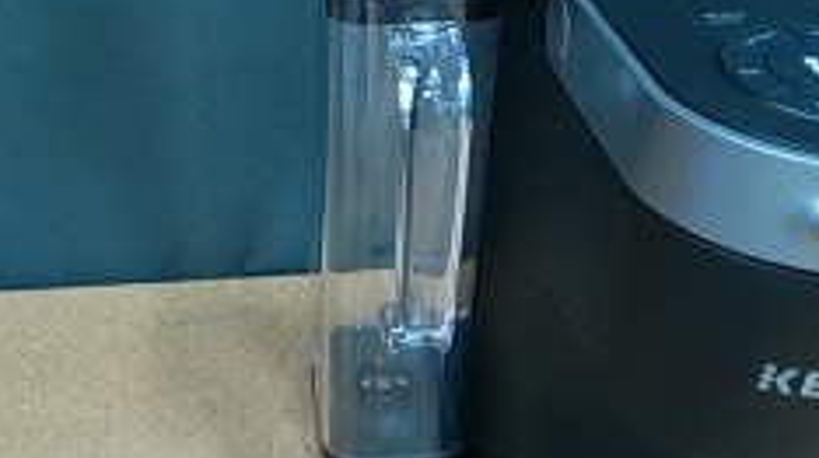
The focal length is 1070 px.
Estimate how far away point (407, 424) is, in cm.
56.6
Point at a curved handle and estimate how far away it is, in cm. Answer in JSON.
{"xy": [428, 47], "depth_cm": 41.0}
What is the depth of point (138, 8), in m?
0.65
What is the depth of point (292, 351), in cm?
68.4
